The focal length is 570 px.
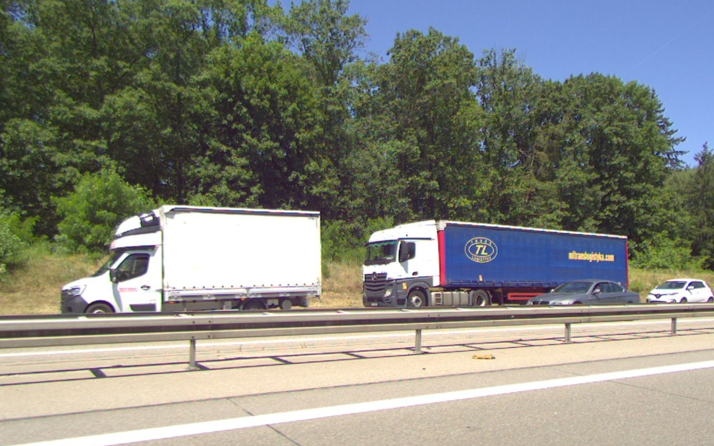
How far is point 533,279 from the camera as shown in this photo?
28291 mm

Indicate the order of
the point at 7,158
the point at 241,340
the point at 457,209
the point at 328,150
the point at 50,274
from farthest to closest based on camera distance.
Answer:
the point at 457,209 → the point at 328,150 → the point at 7,158 → the point at 50,274 → the point at 241,340

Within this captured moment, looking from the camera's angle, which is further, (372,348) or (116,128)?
(116,128)

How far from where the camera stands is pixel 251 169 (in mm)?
40942

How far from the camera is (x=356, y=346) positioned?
31.6 ft

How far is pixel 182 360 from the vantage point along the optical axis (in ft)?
26.0

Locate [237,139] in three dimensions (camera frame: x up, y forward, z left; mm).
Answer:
(5938, 42123, 8846)

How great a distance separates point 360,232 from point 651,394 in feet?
42.4

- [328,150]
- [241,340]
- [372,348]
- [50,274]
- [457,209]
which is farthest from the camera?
[457,209]

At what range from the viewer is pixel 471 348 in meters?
9.55

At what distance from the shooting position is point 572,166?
6323 cm

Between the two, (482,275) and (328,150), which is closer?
(482,275)

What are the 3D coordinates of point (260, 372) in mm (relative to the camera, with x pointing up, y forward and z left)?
(-1910, 7371, 1278)

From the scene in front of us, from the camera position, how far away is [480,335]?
39.0 ft

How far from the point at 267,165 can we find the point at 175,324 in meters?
35.6

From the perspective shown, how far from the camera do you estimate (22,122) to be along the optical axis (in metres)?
37.4

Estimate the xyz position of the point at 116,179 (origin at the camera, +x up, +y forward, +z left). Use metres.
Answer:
(2.10, 28.55, 12.25)

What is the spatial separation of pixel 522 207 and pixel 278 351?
55829mm

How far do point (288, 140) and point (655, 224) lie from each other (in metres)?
49.1

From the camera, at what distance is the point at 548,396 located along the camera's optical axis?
6.35m

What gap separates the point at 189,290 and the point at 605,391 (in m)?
12.0

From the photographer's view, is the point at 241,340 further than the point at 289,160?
No

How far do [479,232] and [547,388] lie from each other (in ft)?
66.2
